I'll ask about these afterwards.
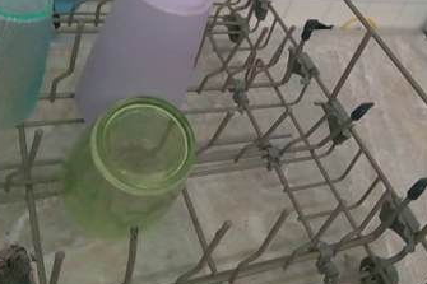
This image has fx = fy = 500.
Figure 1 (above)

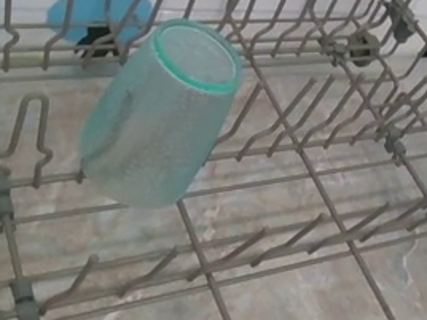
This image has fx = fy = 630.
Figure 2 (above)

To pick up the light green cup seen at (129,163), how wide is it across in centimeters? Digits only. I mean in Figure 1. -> 7.1
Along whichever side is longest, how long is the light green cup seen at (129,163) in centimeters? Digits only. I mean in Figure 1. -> 10.2
